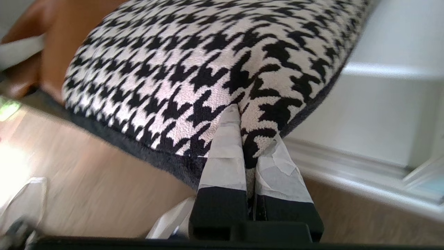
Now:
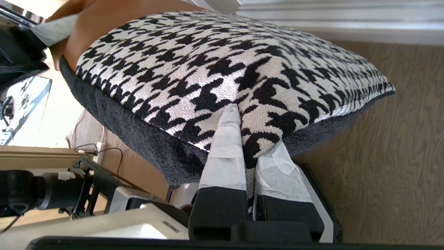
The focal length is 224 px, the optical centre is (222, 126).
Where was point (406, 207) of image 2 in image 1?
out of view
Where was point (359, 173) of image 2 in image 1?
out of view
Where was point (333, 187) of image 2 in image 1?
out of view
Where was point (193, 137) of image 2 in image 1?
moved
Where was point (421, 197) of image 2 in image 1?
out of view
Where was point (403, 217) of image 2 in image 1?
out of view
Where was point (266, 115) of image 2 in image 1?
moved
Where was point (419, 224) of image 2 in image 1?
out of view
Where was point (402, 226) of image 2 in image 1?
out of view
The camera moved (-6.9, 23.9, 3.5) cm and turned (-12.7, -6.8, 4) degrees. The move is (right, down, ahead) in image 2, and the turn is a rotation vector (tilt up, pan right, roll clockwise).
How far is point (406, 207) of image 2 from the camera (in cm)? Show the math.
Same point in image 1: out of view, so can't triangulate
Depth: about 58.9 cm
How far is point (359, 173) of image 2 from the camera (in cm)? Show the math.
Same point in image 1: out of view, so can't triangulate
Depth: about 66.5 cm
